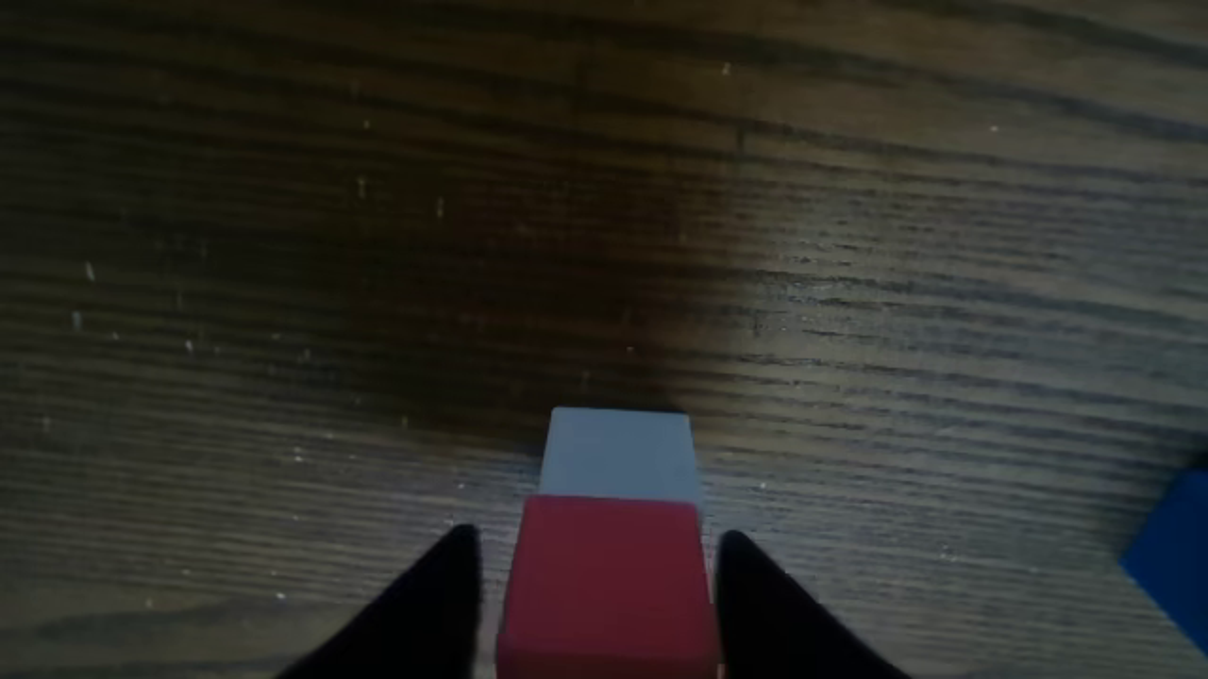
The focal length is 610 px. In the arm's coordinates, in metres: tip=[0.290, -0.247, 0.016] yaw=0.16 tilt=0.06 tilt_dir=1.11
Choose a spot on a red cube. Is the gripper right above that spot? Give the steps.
Red cube: pixel (610, 619)
Going straight down, the gripper lands at: (595, 463)
Gap right in the image ≈ 0.003 m
Gap up in the image ≈ 0.014 m, after correcting for the viewing angle (in raw pixels, the point is below the landing spot)
Image right, in the arm's axes = (cos(yaw), sin(yaw)) = (cos(0.16), sin(0.16)) = (0.987, 0.159)
Image up, in the arm's axes = (-sin(yaw), cos(yaw)) = (-0.159, 0.987)
Move = gap right × image right + gap up × image up = 0.003 × (0.987, 0.159) + 0.014 × (-0.159, 0.987) = (0.001, 0.014) m
Target = tip + move = (0.290, -0.247) + (0.001, 0.014) = (0.291, -0.233) m
Length of the move = √(0.001² + 0.014²) = 0.014 m
Lined up (within 0.02 m)? 0.014 < 0.02, so yes
